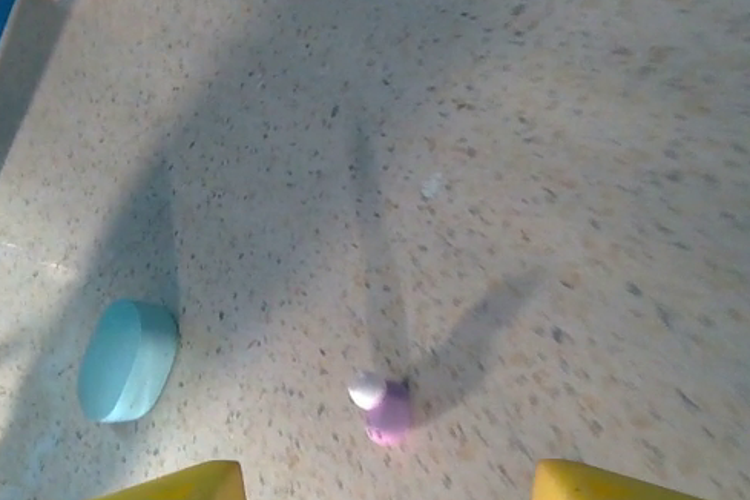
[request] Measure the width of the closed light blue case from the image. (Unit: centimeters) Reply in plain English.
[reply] About 4.2 cm.
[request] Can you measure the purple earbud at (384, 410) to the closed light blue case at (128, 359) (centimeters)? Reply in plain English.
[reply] Around 13.4 cm.
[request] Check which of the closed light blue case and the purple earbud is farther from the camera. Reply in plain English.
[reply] My answer is the closed light blue case.
